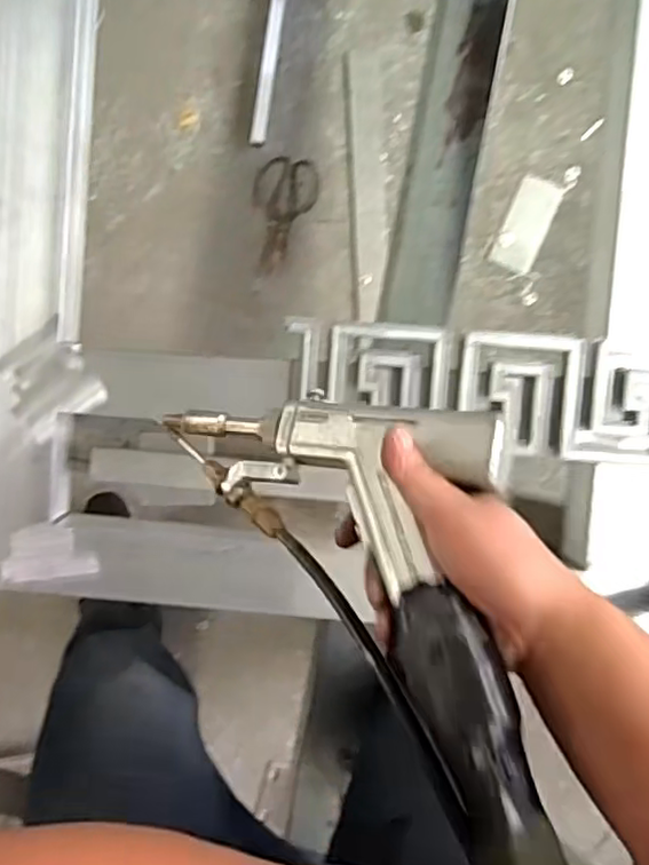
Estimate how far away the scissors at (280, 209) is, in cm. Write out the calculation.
Edges: (273, 157), (273, 271)
Real span across the line of sight ≈ 19.1 cm
Apparent span = 271 − 157 = 114 px
Focal length ≈ 710 px
Distance from the camera = focal length × real span / apparent span = 710 × 19.1 / 114 = 119.0 cm
